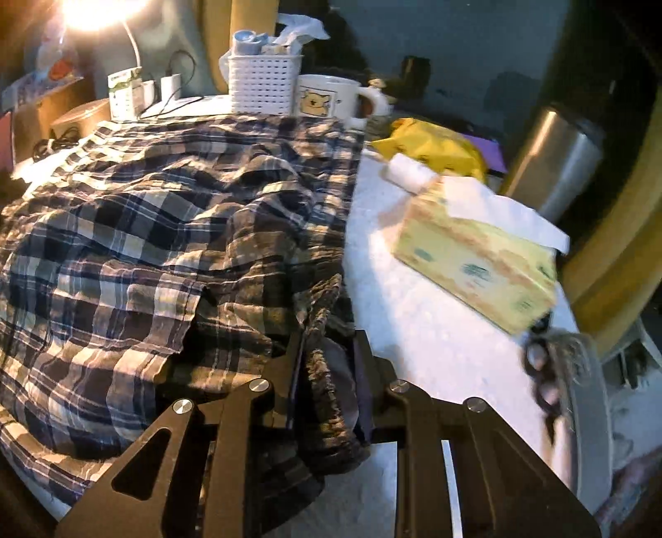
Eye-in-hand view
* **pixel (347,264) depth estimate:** 18 cm.
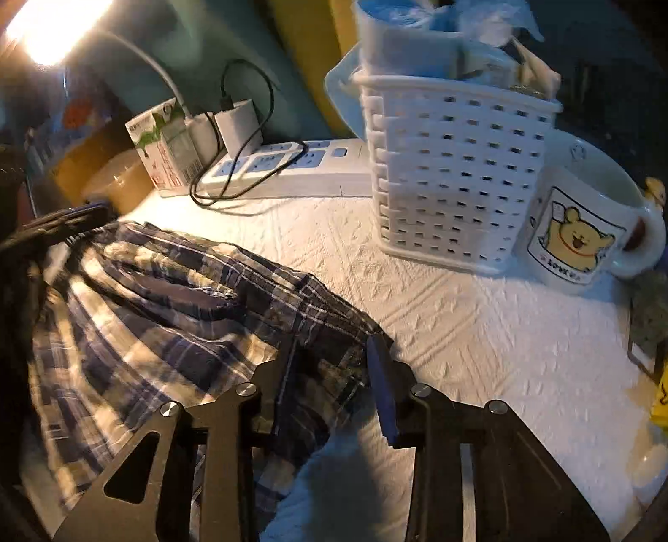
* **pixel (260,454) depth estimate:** 8 cm.
